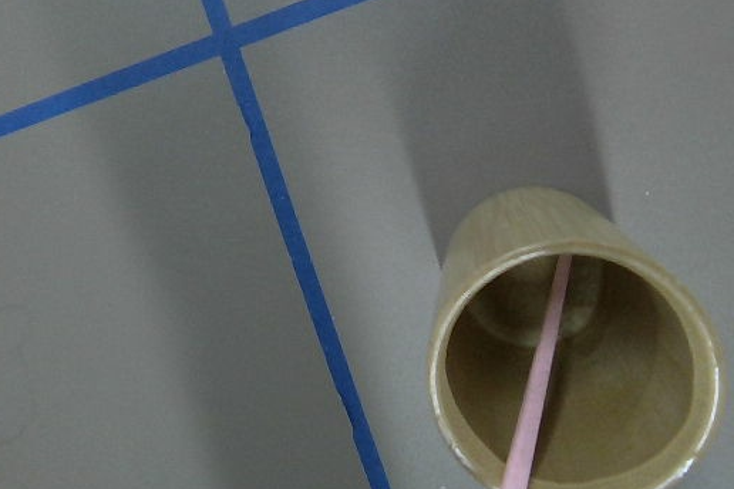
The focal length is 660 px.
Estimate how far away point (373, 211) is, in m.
0.311
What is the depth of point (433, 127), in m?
0.300
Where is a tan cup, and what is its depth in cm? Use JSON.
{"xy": [633, 400], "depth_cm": 22.0}
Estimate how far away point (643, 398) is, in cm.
21.5
